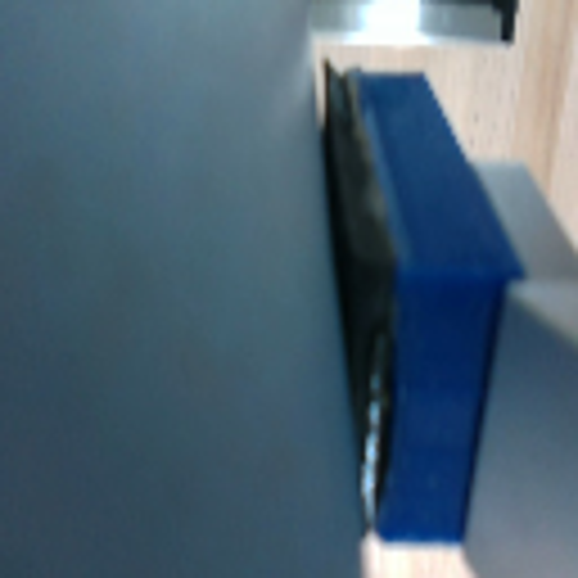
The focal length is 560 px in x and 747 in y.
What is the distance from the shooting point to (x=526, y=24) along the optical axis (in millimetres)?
532

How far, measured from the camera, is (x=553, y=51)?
1.772 ft

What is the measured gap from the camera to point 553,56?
54.1cm

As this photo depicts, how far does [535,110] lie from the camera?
1.793ft

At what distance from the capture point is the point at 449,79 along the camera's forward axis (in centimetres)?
53.4

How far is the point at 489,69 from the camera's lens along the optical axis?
21.07 inches

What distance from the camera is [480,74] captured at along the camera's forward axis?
53.5 centimetres

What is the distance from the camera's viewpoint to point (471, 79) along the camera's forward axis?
0.535 m

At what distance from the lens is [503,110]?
54.2 cm
